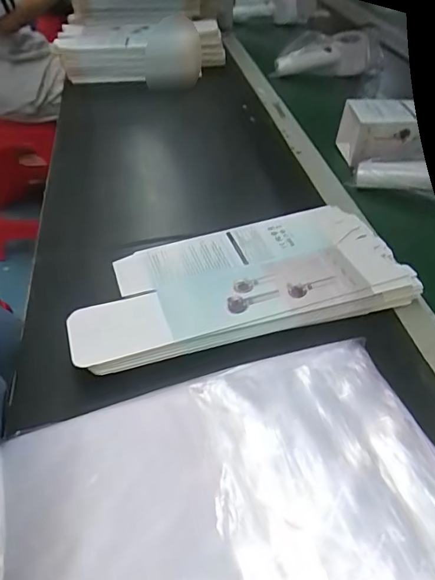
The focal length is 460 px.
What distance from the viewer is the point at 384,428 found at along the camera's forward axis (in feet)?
0.965

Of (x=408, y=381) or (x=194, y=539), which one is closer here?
(x=194, y=539)

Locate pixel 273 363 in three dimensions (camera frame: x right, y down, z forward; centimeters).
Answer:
(3.9, 5.1, 32.5)

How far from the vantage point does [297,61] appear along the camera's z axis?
73.3 centimetres

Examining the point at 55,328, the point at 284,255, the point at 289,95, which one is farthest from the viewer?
the point at 289,95

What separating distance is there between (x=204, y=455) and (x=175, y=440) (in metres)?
0.023

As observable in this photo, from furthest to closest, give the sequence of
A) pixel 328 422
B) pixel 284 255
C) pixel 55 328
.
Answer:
pixel 55 328 > pixel 284 255 > pixel 328 422

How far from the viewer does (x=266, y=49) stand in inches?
40.71

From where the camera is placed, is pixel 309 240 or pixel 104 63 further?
pixel 104 63

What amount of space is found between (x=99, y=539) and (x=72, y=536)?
17 mm

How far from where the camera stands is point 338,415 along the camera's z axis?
298 mm

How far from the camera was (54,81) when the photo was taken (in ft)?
3.464

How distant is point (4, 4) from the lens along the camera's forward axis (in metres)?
0.849

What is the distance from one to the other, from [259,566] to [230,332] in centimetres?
16.2

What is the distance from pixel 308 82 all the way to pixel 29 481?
0.711 metres

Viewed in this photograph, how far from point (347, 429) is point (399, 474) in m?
0.037

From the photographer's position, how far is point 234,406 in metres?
0.287

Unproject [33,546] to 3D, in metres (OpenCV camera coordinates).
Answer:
(-0.101, 0.141, 0.254)

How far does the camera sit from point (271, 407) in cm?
29.3

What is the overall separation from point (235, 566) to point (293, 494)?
0.047 meters

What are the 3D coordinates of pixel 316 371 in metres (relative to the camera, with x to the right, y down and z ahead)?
(0.069, 0.057, 0.325)

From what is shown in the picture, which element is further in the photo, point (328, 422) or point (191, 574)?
point (328, 422)

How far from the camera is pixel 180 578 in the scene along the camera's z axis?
222mm
